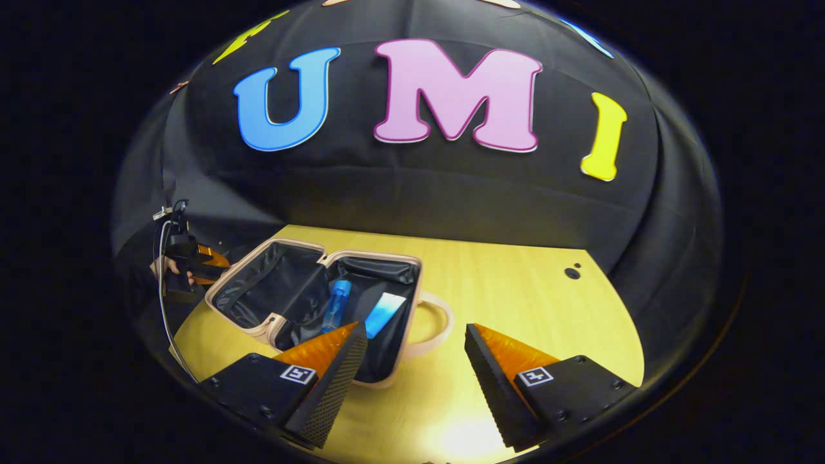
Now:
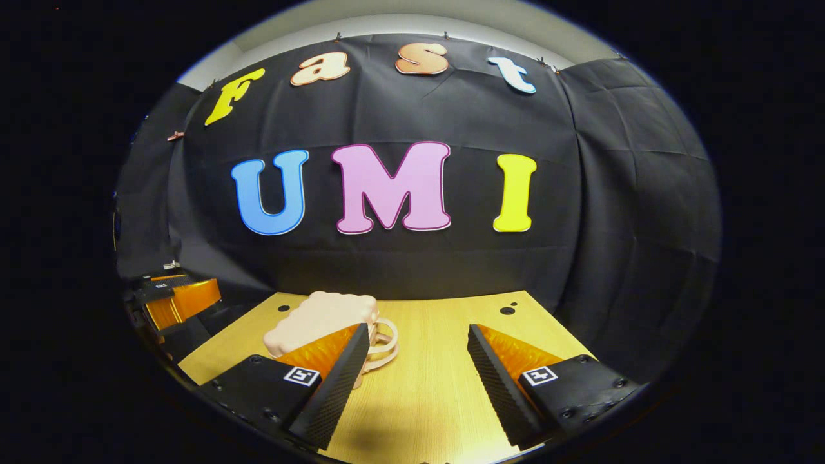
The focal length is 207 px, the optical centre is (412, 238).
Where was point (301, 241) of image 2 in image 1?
[319, 157]
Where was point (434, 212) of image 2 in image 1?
[518, 129]
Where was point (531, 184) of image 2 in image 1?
[621, 133]
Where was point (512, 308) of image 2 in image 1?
[576, 270]
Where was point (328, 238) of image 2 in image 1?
[359, 149]
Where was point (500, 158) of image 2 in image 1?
[594, 95]
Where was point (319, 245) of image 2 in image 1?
[345, 160]
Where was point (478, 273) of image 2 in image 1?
[549, 220]
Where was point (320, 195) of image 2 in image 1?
[352, 91]
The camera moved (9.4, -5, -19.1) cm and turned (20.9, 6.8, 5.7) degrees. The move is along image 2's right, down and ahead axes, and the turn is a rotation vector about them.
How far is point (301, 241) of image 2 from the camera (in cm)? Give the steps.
Match in image 1: (319, 157)
Lens distortion: too large to triangulate
Depth ~ 63.8 cm
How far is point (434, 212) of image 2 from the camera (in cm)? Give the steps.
Match in image 1: (518, 129)
Lens distortion: too large to triangulate
Depth ~ 63.9 cm
